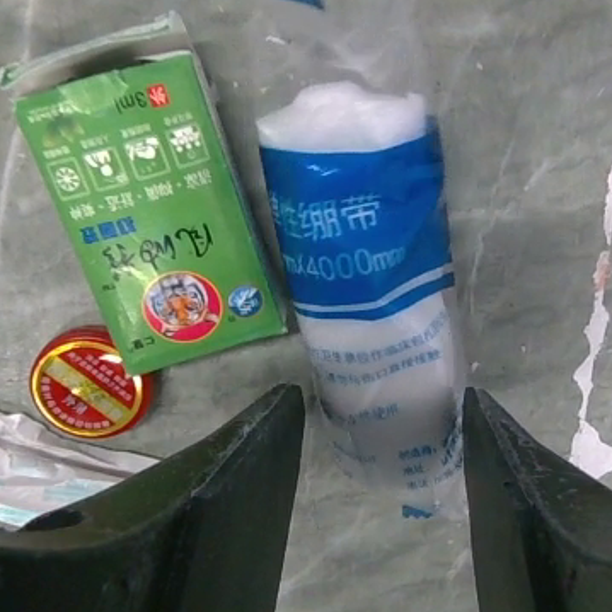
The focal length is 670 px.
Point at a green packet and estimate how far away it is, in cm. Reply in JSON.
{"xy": [115, 115], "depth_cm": 11.6}
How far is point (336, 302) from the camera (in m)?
0.119
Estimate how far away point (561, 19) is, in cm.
14.5
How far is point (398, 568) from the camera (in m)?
0.190
